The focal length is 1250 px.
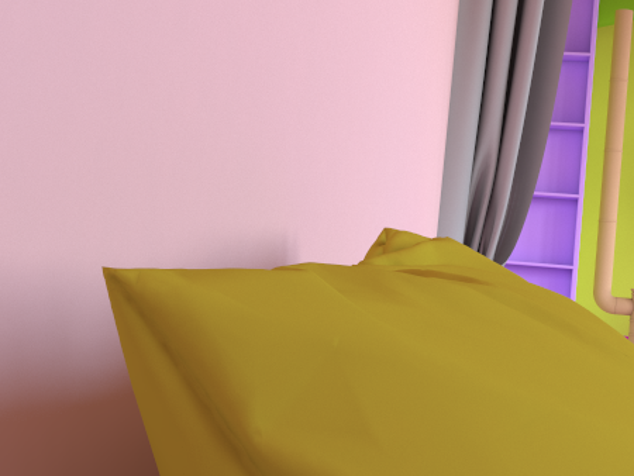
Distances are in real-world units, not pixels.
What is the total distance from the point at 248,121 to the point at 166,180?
29cm

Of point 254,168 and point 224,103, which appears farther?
point 254,168

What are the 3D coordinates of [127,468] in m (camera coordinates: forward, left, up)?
(1.05, 0.16, -0.19)

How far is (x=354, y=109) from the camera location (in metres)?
2.06

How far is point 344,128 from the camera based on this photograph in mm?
1982

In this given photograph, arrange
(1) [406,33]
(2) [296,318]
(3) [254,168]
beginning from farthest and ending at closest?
(1) [406,33], (3) [254,168], (2) [296,318]

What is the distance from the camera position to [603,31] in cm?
1046

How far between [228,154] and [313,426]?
0.69 metres

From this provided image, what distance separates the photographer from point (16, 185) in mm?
783

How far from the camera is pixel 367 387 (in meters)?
0.65

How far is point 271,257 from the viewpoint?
153 centimetres

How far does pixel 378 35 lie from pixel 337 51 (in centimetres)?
41

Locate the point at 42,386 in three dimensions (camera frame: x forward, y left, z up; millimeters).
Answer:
(851, 188, -102)

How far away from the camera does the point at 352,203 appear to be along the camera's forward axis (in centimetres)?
213

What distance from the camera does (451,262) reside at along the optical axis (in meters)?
1.23

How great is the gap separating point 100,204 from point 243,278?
1.05 feet

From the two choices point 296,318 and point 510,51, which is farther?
point 510,51

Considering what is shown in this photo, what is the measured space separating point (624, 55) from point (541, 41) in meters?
5.33

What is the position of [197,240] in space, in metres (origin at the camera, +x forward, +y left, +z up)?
(1.20, 0.12, 0.00)

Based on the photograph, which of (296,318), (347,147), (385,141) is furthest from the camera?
(385,141)

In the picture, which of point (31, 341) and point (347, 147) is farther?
point (347, 147)

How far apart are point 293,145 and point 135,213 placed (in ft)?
2.01

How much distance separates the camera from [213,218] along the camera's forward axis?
1.25 metres
